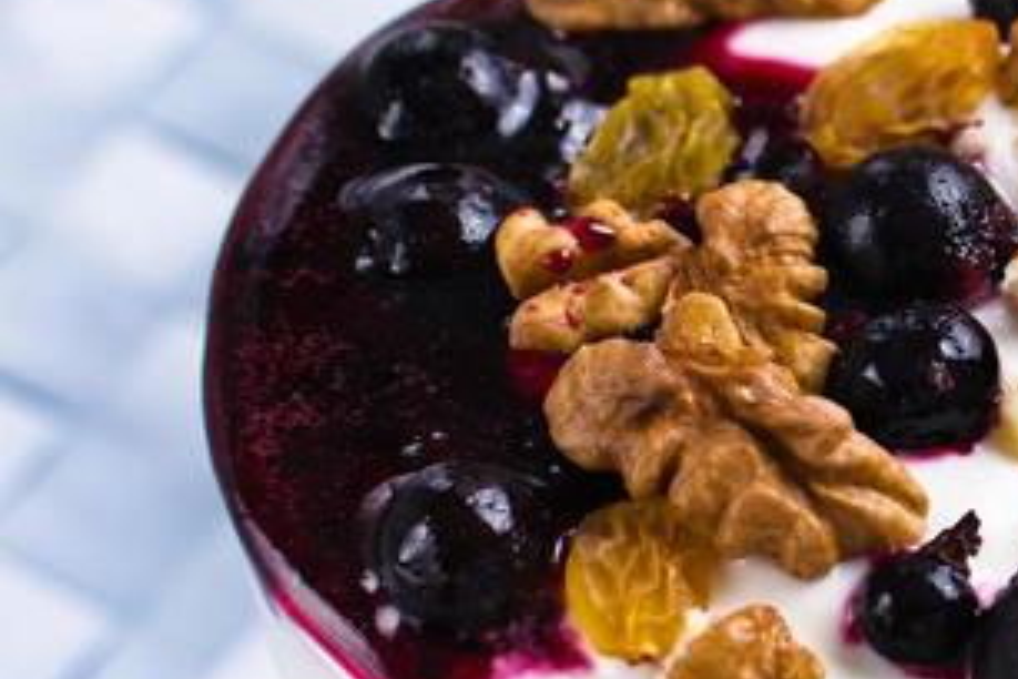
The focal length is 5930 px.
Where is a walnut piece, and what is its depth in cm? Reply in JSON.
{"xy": [733, 444], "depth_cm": 36.3}
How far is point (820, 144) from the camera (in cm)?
38.6
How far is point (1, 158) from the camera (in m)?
0.53
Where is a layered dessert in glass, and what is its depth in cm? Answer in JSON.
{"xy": [810, 647], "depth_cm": 36.3}
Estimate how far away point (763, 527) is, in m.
0.36
